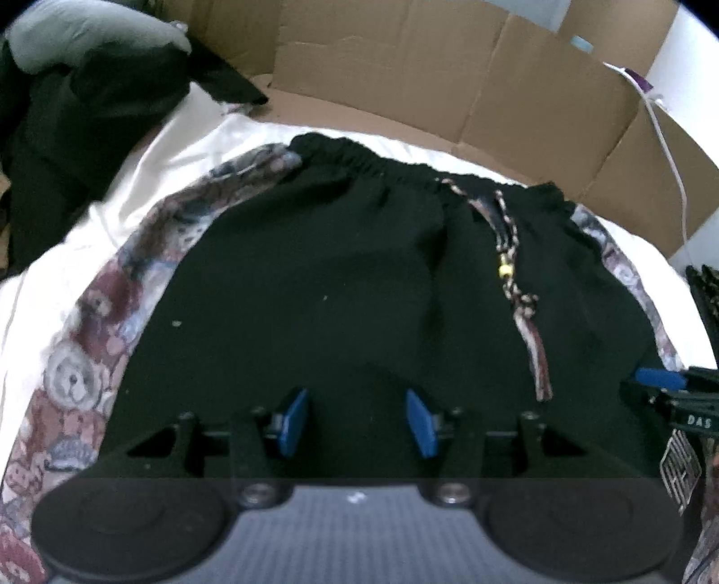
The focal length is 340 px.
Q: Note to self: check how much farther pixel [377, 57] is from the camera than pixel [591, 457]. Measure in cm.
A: 26.7
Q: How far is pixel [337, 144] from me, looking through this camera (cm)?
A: 23.9
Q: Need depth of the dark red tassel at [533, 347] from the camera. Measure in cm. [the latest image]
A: 16.5
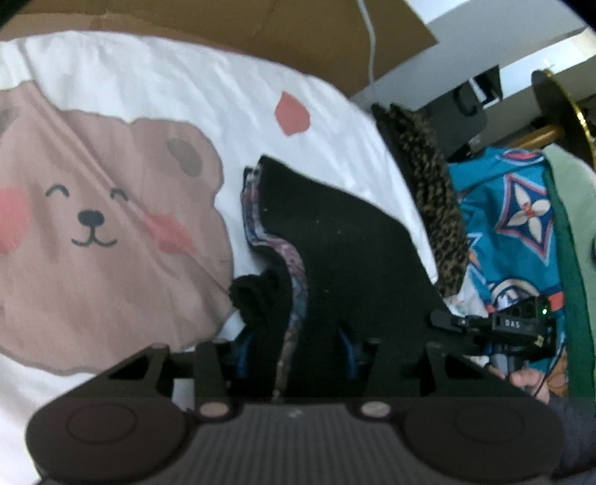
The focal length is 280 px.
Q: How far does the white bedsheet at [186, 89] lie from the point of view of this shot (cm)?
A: 19.1
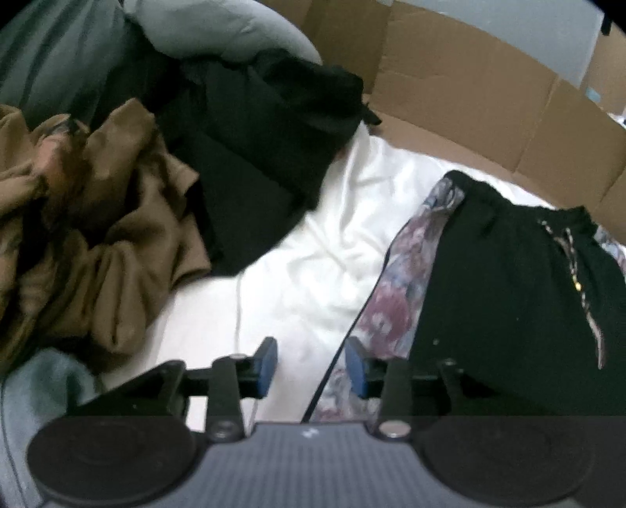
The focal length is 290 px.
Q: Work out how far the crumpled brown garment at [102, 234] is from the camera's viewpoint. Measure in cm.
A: 16.4
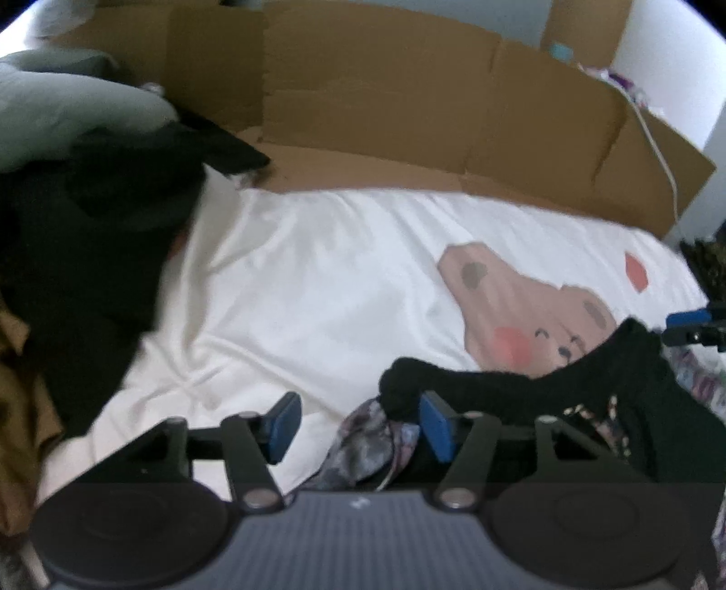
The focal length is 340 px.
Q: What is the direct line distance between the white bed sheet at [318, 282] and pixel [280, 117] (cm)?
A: 28.5
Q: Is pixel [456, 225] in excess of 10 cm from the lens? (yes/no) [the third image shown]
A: Yes
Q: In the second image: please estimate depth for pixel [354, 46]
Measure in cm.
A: 31.5
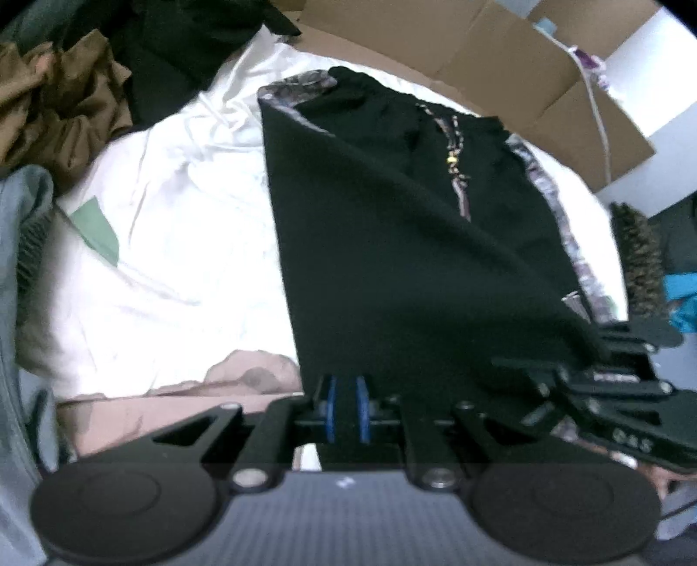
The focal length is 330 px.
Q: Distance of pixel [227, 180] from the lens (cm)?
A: 27.8
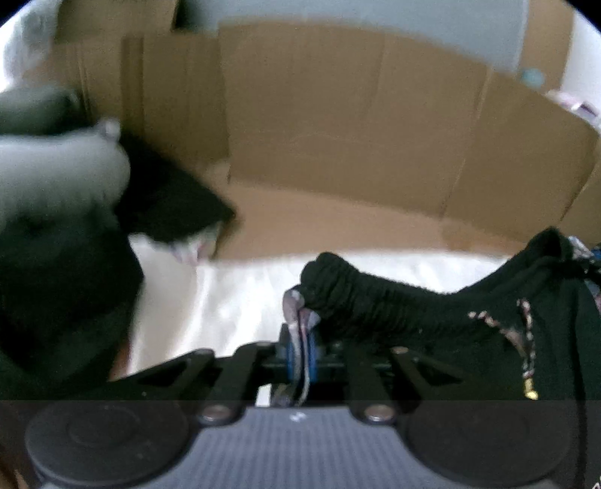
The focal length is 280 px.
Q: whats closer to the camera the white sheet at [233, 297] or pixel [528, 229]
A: white sheet at [233, 297]
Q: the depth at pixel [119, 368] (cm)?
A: 13.9
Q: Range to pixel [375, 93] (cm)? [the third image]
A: 42.1
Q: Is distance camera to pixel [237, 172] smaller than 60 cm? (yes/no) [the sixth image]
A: Yes
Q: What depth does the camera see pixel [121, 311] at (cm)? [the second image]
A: 12.0
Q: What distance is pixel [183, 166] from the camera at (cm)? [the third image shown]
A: 19.0
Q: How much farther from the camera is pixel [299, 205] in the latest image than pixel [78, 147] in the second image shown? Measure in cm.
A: 19.6
